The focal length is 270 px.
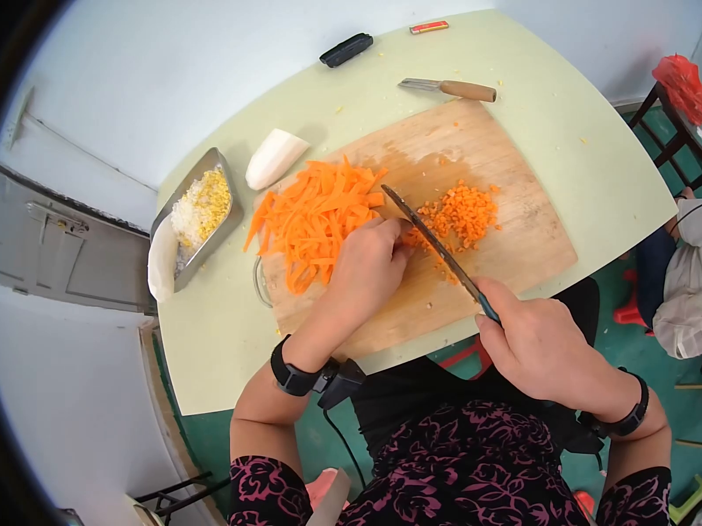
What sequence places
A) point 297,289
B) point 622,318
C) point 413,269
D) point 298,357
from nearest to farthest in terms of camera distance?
point 298,357 < point 413,269 < point 297,289 < point 622,318

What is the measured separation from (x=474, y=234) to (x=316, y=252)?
18.8 cm

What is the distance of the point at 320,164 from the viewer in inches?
14.32

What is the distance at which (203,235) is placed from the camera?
425 mm

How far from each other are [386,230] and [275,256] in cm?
18.1

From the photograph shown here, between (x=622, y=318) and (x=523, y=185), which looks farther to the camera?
(x=622, y=318)

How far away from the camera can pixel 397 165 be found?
1.080 feet

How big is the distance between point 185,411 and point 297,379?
19.94 inches

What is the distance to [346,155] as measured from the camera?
357 millimetres

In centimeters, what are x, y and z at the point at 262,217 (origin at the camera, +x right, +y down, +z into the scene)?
(-12.9, -6.4, 37.2)

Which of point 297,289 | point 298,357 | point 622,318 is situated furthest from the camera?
point 622,318

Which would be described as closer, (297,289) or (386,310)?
(386,310)

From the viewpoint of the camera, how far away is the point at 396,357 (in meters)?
0.30

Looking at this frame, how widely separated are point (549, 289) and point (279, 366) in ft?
1.02

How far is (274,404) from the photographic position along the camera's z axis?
0.26 meters

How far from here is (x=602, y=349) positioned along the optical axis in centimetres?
68.1

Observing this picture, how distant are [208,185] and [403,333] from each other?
16.69 inches

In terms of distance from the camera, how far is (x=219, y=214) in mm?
427

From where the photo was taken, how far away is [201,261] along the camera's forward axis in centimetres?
43.1

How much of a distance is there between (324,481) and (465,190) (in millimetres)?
1240

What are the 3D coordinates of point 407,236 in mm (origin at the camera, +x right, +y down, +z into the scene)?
(63, -30, 300)

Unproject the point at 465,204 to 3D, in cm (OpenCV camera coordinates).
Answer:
(12.7, -6.7, 28.0)

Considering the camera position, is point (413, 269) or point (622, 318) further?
point (622, 318)
